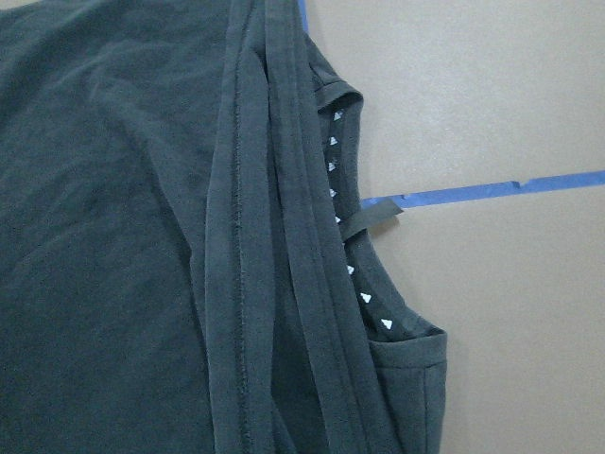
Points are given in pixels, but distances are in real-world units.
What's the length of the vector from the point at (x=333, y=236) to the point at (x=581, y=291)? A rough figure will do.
15 centimetres.
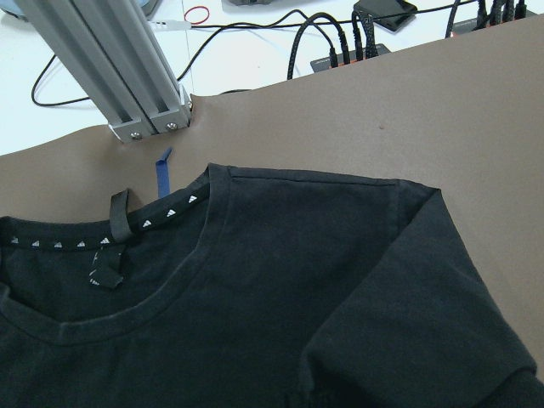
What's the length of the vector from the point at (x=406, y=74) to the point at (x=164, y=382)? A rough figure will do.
31 centimetres.
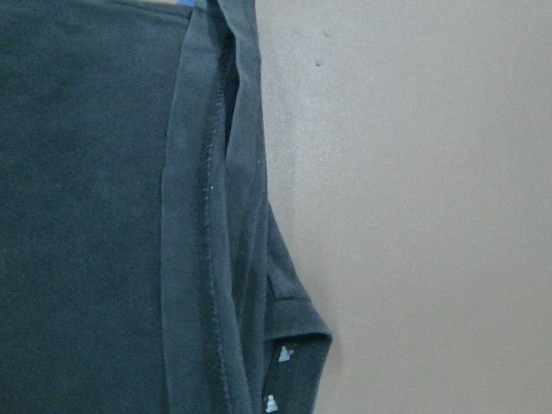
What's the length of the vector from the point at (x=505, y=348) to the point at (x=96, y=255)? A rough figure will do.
21 centimetres.
